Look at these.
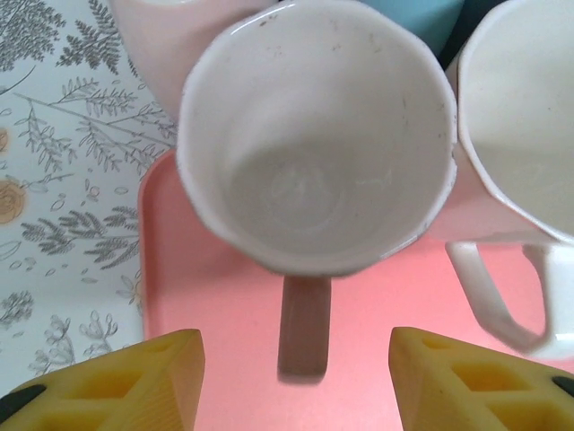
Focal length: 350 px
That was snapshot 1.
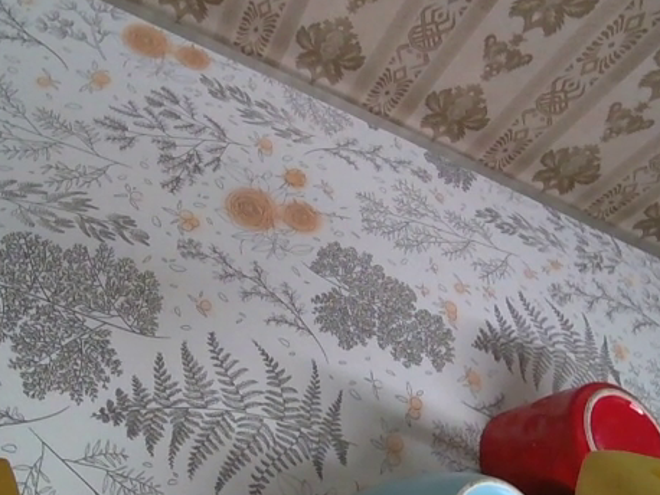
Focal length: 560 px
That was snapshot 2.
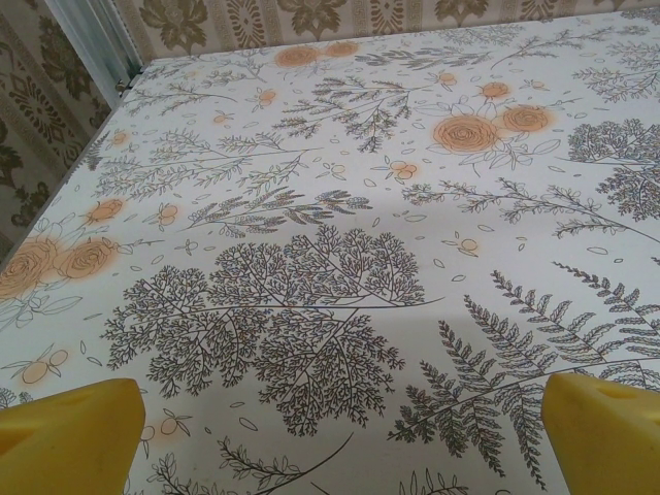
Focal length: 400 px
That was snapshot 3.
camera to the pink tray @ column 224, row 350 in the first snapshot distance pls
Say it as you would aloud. One hundred ninety-six millimetres
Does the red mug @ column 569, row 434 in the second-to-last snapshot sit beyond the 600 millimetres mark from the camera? No
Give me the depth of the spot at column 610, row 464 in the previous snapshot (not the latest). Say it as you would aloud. Eighty-seven millimetres
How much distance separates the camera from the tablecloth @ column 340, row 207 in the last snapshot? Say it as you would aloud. Two hundred thirty millimetres
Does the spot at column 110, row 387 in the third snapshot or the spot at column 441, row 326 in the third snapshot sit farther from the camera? The spot at column 441, row 326 in the third snapshot
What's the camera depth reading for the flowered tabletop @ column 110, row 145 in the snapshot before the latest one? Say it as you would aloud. Four hundred one millimetres
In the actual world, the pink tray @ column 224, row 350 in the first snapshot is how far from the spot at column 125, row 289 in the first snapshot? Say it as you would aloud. Sixty-nine millimetres
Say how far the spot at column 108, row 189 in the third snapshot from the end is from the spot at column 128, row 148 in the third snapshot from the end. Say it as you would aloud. Twenty-eight millimetres
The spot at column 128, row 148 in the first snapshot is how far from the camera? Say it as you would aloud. Two hundred seventeen millimetres
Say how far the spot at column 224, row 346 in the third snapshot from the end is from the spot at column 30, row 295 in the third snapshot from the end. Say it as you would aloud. One hundred twenty millimetres
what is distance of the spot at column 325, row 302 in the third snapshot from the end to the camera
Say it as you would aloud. One hundred six millimetres
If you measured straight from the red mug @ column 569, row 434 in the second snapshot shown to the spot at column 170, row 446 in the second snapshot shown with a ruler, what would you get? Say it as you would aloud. Two hundred thirty-six millimetres
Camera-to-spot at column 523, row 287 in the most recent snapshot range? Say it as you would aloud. One hundred eighty-two millimetres
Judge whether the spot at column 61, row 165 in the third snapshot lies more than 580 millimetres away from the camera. No
